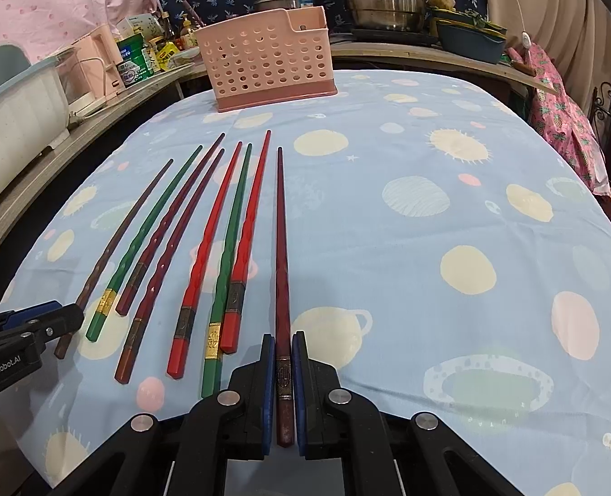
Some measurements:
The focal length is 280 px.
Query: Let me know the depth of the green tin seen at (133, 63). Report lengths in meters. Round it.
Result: 0.64
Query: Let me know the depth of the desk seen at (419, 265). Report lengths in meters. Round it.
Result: 0.15
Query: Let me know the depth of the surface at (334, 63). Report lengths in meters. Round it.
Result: 0.62
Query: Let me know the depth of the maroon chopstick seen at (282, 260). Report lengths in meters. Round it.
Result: 0.16
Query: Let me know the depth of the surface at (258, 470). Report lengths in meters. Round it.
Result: 0.09
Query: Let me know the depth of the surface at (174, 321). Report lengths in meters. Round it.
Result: 0.14
